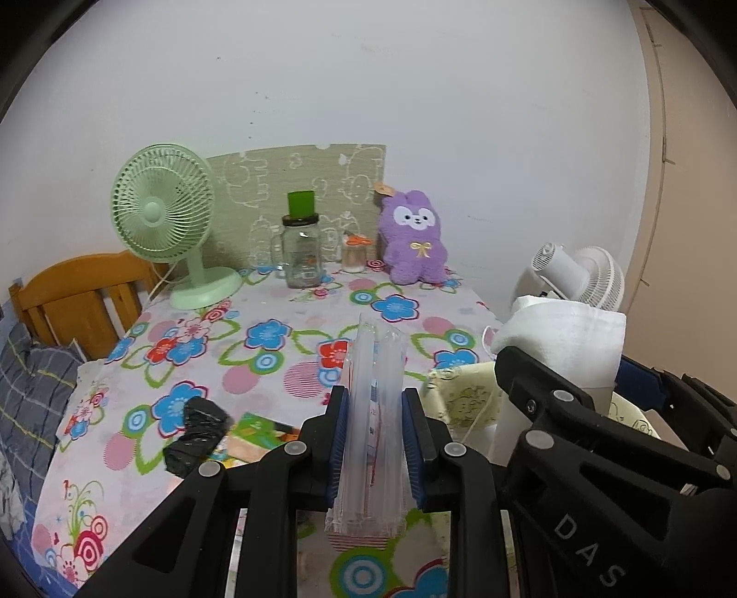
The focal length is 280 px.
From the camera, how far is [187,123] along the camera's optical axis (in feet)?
1.382

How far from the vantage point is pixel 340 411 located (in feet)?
0.316

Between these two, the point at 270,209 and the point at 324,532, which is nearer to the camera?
the point at 324,532

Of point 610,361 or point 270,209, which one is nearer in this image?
point 610,361

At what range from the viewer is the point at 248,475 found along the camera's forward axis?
6.6 centimetres

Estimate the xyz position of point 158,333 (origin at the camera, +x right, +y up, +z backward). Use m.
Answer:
(-0.384, -0.021, -0.407)

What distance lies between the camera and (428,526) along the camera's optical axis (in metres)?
0.192

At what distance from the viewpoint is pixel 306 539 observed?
179 mm

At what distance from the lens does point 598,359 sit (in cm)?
9.2

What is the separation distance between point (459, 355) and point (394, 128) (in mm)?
507

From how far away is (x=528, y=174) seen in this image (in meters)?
0.617

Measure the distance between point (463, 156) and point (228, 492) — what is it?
73.7cm

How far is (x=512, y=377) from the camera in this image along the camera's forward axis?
103 mm

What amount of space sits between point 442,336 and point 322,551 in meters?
0.336

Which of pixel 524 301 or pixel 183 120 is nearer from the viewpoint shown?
pixel 524 301

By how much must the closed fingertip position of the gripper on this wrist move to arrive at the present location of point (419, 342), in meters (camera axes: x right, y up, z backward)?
(0.071, 0.004, -0.281)

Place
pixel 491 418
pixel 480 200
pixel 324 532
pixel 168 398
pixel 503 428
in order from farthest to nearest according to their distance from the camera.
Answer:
pixel 480 200 → pixel 168 398 → pixel 491 418 → pixel 324 532 → pixel 503 428

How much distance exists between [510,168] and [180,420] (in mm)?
860

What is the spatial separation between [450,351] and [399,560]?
28.7 centimetres

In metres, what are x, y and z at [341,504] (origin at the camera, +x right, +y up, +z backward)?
(-0.010, -0.063, -0.084)

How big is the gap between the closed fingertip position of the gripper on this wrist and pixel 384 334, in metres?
0.032

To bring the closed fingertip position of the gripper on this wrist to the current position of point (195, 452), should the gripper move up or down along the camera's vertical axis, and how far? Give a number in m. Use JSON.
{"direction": "down", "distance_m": 0.082}

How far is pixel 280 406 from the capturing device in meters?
0.303

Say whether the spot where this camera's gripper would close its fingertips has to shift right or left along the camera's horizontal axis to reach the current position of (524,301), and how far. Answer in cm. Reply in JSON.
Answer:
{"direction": "right", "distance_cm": 6.8}

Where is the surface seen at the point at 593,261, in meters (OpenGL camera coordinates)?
(0.611, 0.166, -0.591)

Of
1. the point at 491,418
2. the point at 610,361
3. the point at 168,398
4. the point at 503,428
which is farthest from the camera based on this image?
the point at 168,398

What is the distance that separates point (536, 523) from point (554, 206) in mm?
909
